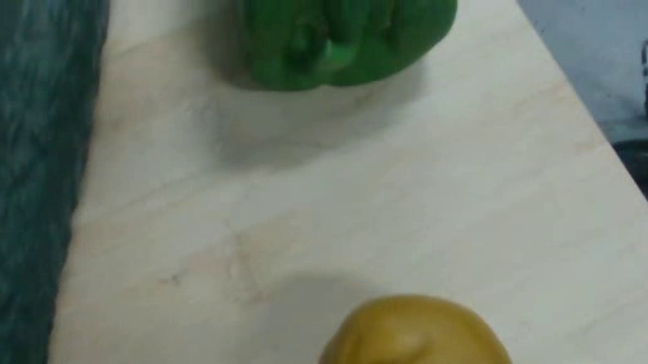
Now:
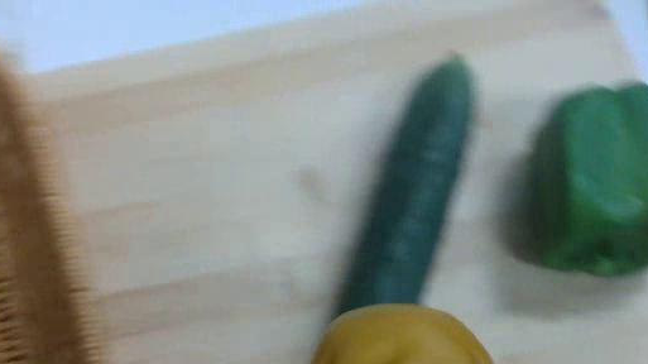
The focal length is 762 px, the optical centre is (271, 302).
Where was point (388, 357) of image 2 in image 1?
moved
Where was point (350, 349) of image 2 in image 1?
moved
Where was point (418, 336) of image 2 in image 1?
moved
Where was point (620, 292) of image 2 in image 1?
[387, 103]
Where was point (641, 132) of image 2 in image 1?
out of view
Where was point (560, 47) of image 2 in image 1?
out of view
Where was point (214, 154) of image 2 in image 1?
out of view
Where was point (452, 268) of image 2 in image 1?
[135, 120]
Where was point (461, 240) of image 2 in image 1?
[142, 75]
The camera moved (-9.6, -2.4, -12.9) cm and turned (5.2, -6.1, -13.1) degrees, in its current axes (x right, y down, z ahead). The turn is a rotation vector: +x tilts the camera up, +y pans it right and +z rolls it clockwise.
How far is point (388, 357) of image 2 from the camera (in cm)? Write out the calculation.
Match in image 1: it moved, so can't triangulate
Depth by eye ≈ 15.3 cm
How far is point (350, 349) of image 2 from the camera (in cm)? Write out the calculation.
Match in image 1: it moved, so can't triangulate
Depth by eye ≈ 15.9 cm
